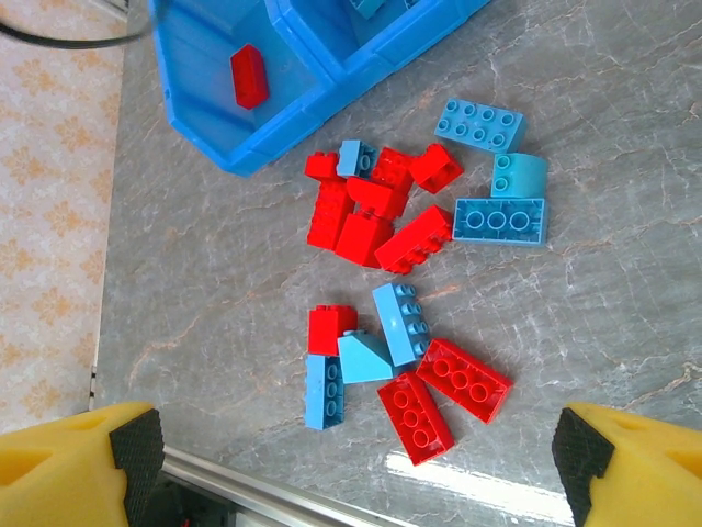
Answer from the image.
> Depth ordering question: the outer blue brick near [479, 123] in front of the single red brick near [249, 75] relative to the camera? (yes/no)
Yes
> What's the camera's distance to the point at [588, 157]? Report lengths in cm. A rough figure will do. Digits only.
30
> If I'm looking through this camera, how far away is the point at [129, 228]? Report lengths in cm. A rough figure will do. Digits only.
63
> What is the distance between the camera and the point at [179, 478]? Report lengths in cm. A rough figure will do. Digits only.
51
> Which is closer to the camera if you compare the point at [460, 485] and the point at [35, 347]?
point at [460, 485]
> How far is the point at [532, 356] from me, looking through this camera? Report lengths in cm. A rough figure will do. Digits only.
31
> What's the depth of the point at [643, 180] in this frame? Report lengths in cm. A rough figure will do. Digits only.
28
